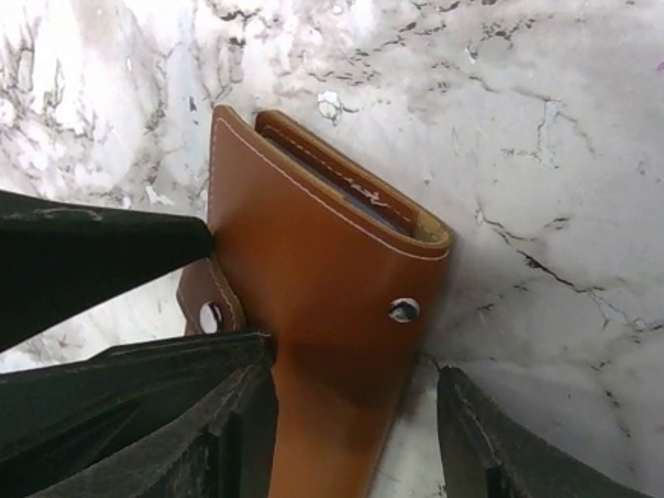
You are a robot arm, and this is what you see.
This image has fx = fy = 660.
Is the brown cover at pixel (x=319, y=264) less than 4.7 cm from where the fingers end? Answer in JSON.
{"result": true}
